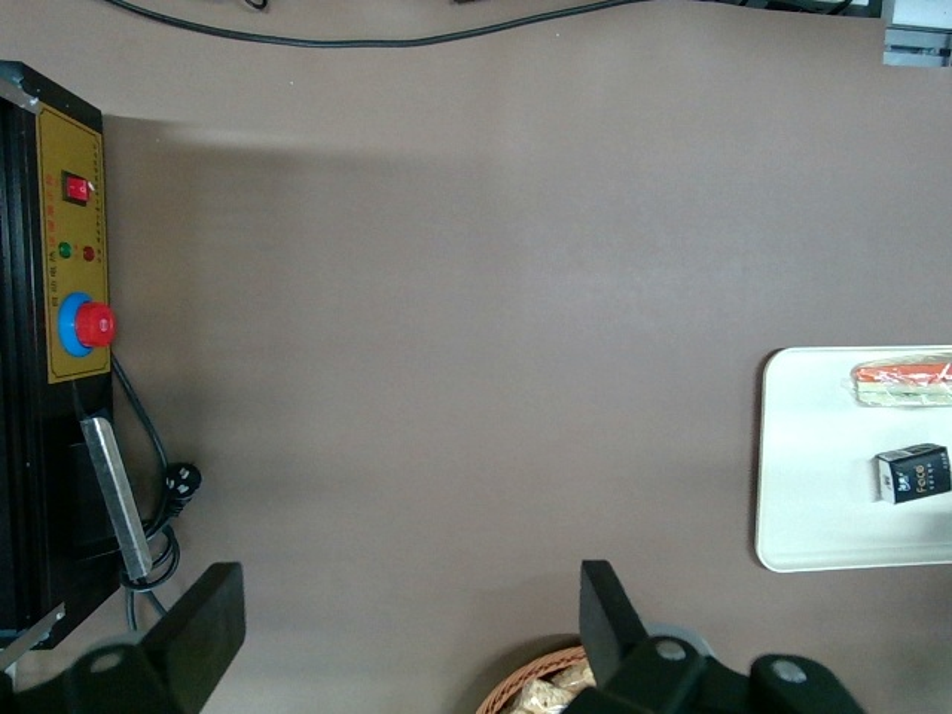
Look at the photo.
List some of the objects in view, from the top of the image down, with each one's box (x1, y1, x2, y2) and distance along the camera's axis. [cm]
- black control box: [0, 61, 120, 647], 45.6 cm
- white tray: [756, 345, 952, 571], 65.9 cm
- wrapped snack: [851, 353, 952, 406], 63.8 cm
- small black box: [875, 443, 952, 504], 64.0 cm
- wicker basket: [476, 646, 586, 714], 61.2 cm
- wrapped snack: [552, 660, 595, 695], 61.2 cm

